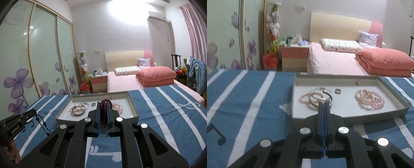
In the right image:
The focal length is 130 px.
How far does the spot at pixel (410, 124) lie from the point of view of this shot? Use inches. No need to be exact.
Around 11 inches.

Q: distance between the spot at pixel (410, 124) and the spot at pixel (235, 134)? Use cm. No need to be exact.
I'd say 45 centimeters.

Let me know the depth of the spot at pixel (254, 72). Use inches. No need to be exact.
The camera is 20 inches from the spot at pixel (254, 72).

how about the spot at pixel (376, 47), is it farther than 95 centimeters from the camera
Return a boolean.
True

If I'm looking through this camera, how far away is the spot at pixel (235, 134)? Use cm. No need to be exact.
Roughly 23 centimeters from the viewpoint.

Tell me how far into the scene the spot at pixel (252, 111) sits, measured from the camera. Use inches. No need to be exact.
12 inches or so.

